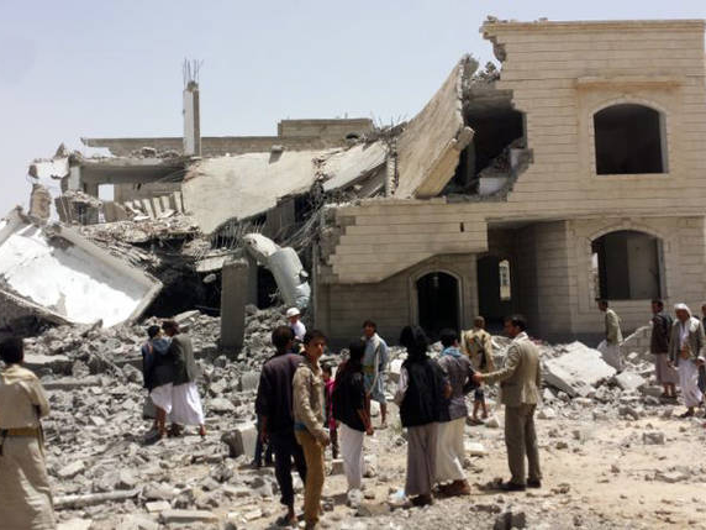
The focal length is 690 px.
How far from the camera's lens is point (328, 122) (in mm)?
28841

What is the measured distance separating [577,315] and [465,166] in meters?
5.28

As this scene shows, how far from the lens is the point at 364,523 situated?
5278 millimetres

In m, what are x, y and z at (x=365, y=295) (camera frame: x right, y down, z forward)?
(0.29, 0.70, 15.65)

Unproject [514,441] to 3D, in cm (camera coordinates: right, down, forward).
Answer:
(138, 151, 591)

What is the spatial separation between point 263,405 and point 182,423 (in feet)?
11.9

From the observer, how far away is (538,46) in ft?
51.6

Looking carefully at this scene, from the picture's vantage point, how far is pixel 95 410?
10.00 metres

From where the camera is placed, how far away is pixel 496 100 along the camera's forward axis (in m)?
16.1

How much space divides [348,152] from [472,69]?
5.58 meters

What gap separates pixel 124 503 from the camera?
20.4ft

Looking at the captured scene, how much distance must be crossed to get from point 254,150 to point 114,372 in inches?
630

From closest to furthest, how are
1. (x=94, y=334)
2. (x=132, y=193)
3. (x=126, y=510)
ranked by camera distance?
(x=126, y=510) → (x=94, y=334) → (x=132, y=193)

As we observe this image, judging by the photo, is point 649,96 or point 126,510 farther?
point 649,96

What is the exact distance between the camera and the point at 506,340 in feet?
47.6

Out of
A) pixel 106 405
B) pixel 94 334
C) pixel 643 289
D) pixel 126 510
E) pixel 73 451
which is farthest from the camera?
pixel 643 289

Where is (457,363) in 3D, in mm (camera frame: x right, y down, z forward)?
(903, 855, 5979)

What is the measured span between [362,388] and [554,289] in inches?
452

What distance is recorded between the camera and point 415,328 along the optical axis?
552 centimetres

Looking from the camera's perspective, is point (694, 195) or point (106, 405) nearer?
point (106, 405)

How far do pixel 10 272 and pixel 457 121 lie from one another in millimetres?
10588

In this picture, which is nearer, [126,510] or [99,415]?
[126,510]

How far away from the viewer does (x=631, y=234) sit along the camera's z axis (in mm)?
17817
